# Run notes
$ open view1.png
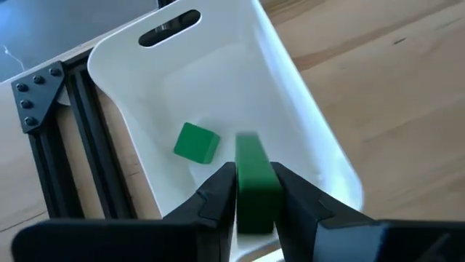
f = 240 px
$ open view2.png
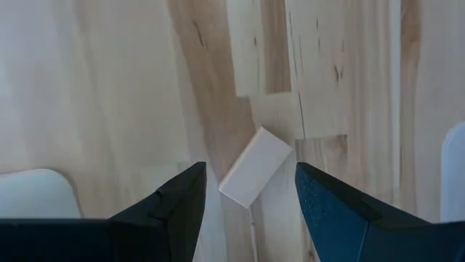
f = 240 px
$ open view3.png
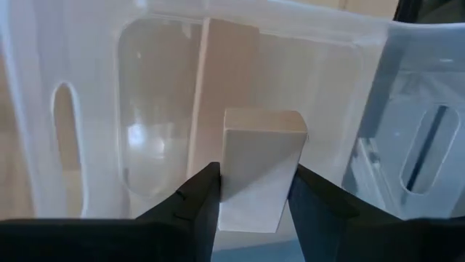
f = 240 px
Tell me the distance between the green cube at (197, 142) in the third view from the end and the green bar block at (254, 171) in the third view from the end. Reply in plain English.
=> As the crow flies, the green cube at (197, 142) in the third view from the end to the green bar block at (254, 171) in the third view from the end is 0.133 m.
